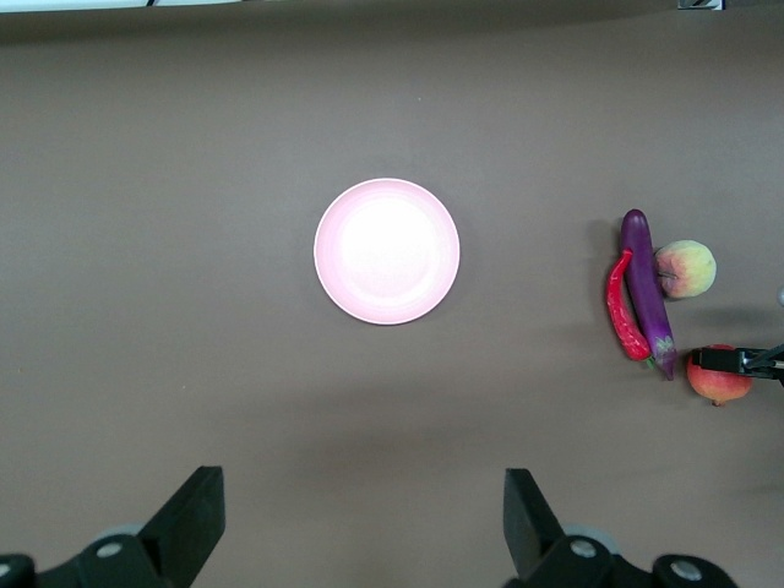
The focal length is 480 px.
Question: After a pan to centre the eggplant that stops halfway, on which side of centre does the eggplant remain, right or left?
[A] right [B] left
Answer: [A]

Question: If the arm reached for the image centre instead of the eggplant, which way would it need to shift to reach the eggplant, left or right?
[A] left [B] right
Answer: [B]

Question: Which side should I shove the red chili pepper at (635, 346) from, left or right, so it slides out of the frame across the closer side edge?
[A] left [B] right
Answer: [A]

Question: Scanning the photo from its right edge to its left, does the centre come after or before the red chili pepper at (635, 346)?
[A] after [B] before
Answer: [A]

